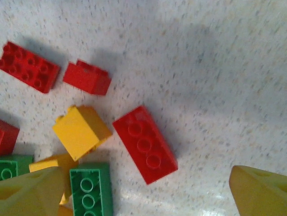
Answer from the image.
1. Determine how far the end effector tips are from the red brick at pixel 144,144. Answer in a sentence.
It measures 64 mm.
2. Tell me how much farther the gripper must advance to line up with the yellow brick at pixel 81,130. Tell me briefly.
Close to 64 mm.
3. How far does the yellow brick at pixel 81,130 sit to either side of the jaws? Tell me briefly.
58 mm left, roughly.
